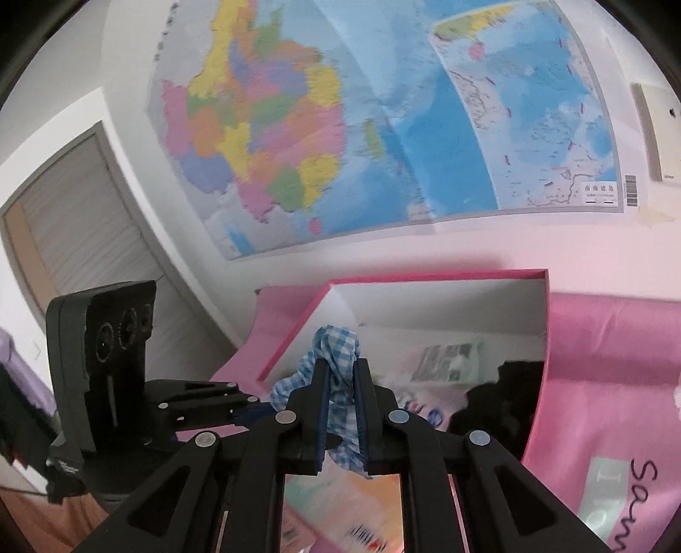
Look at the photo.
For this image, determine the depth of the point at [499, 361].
approx. 24.1 centimeters
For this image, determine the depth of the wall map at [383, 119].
approx. 21.6 centimeters
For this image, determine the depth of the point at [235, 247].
approx. 64.8 centimeters
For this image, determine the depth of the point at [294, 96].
approx. 24.5 centimeters
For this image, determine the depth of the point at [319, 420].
approx. 7.4 centimeters
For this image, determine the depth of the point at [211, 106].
approx. 33.1 centimeters
